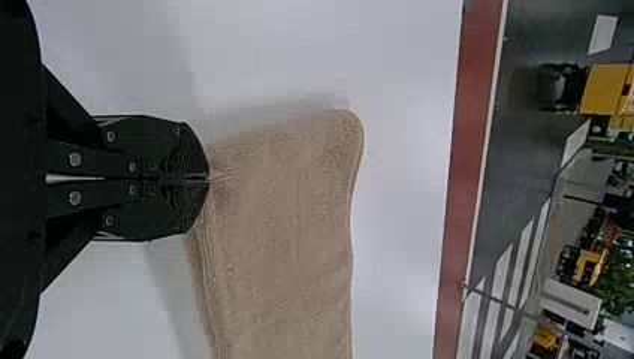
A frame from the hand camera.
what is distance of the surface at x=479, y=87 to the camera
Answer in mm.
2566

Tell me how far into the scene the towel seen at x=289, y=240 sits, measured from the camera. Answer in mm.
317

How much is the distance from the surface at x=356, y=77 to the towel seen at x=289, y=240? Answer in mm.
183

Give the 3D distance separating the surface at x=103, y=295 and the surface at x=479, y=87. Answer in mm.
2866

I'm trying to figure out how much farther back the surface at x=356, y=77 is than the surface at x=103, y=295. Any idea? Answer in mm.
119

